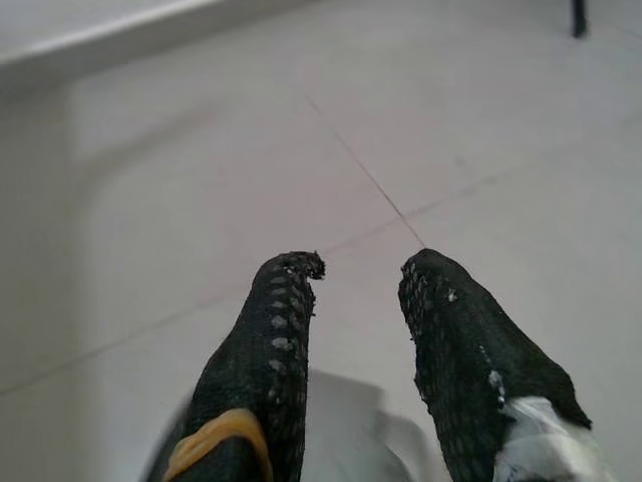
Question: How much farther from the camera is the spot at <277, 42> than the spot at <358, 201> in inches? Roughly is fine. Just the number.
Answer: 13

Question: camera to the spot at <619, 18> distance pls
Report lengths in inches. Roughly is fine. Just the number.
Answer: 32

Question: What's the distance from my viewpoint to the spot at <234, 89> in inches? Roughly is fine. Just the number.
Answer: 32

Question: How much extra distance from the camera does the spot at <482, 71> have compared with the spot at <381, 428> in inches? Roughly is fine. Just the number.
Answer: 16

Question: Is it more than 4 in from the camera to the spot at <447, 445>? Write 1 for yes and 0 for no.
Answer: 0

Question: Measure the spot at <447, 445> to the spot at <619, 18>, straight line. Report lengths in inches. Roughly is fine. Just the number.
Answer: 41

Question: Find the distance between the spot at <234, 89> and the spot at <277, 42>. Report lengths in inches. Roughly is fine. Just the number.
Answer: 8

